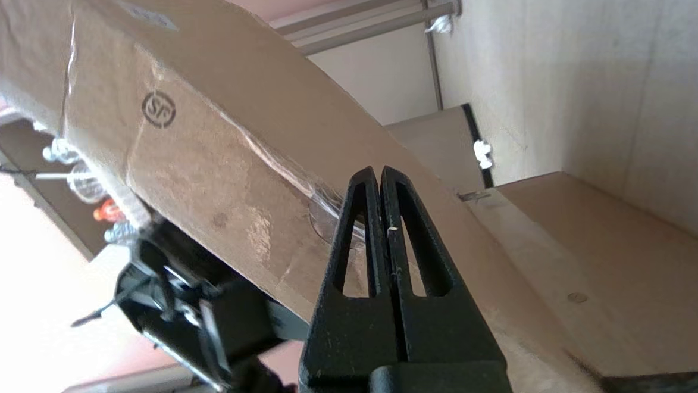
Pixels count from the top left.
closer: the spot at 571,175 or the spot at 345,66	the spot at 571,175
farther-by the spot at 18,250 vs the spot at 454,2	48.3 centimetres
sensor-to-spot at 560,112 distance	42.3 centimetres
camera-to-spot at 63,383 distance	146.2 centimetres
